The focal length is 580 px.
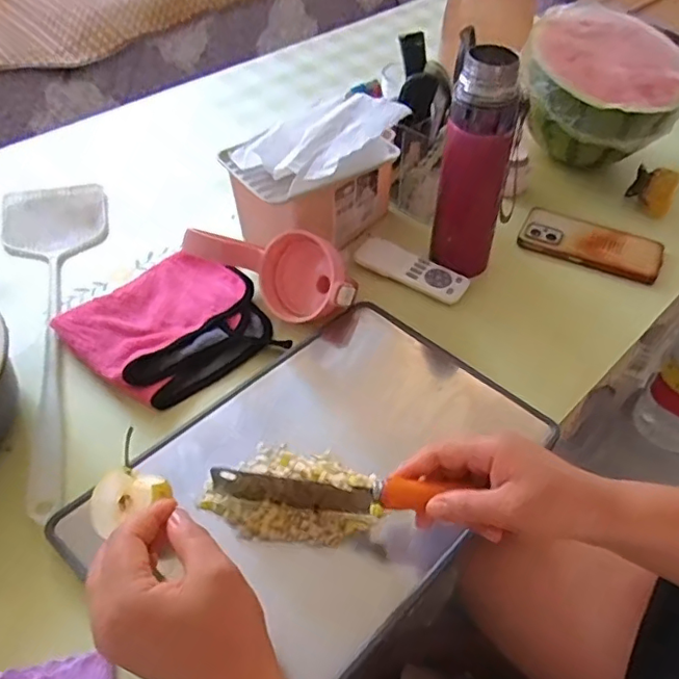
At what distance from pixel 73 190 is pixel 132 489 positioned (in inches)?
18.81

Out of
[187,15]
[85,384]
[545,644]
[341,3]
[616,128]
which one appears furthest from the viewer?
[341,3]

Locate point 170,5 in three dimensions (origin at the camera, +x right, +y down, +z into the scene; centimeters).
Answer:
(-34.2, -68.2, 135.5)

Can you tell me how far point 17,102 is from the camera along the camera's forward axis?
3.917 ft

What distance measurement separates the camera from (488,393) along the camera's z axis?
1.675ft

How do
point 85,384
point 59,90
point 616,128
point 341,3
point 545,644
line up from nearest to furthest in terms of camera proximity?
point 545,644
point 85,384
point 616,128
point 59,90
point 341,3

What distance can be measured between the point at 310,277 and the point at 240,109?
0.437 metres

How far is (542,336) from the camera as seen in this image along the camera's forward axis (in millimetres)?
583

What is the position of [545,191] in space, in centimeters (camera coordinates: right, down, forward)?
(27.2, -18.9, 76.3)

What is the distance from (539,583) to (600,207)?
1.684ft

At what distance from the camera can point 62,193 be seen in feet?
2.509

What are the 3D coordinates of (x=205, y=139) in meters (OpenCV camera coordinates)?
(-0.183, -0.274, 0.886)

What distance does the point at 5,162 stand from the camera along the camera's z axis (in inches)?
32.23

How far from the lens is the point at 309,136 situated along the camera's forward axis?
1.817 ft

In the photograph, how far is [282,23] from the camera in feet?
4.949

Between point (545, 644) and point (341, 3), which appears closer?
point (545, 644)

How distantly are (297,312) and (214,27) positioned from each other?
1.062 meters

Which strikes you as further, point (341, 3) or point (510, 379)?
point (341, 3)

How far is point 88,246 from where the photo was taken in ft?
2.300

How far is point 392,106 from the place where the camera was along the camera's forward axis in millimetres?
559

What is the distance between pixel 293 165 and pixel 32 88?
89.5cm

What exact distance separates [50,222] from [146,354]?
0.885 ft

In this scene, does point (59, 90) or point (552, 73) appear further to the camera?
point (59, 90)
